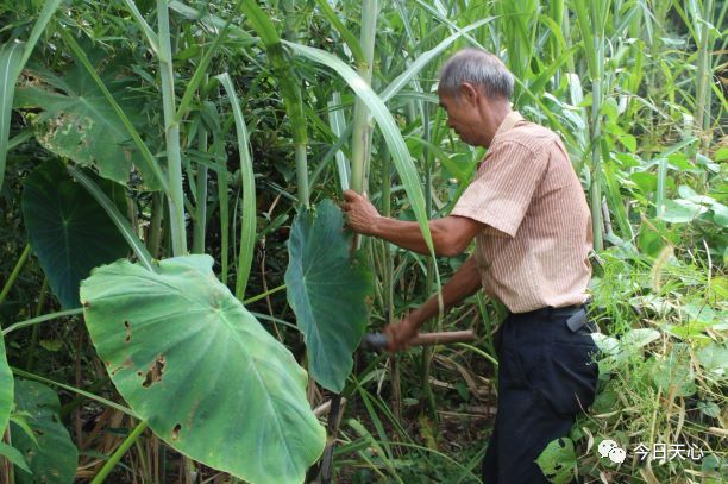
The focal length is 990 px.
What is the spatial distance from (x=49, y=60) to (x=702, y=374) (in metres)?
1.72

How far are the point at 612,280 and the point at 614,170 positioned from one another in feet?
2.11

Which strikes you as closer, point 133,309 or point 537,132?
point 133,309

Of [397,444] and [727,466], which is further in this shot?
[397,444]

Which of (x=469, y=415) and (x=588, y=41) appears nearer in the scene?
(x=588, y=41)

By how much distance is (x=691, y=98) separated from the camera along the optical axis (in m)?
3.64

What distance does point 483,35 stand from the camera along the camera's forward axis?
9.30 feet

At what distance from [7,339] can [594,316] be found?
1599 millimetres

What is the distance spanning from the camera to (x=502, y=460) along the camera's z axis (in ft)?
7.83

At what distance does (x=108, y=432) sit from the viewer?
99.3 inches

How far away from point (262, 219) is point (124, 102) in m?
0.76

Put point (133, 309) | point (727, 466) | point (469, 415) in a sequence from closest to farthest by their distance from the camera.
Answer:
point (133, 309) → point (727, 466) → point (469, 415)

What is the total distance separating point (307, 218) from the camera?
2.25 m

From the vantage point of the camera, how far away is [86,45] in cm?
239

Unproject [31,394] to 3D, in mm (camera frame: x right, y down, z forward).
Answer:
(-732, 335, 2178)

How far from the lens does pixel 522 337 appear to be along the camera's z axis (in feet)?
7.66

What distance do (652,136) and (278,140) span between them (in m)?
1.39

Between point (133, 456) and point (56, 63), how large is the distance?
105cm

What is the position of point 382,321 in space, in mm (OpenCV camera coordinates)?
(57, 244, 3033)

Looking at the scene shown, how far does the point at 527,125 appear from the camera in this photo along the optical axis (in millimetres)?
2342

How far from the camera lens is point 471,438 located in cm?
323

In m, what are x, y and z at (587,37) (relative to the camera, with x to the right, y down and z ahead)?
(0.58, -0.53, 2.57)

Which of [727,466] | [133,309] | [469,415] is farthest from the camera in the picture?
[469,415]
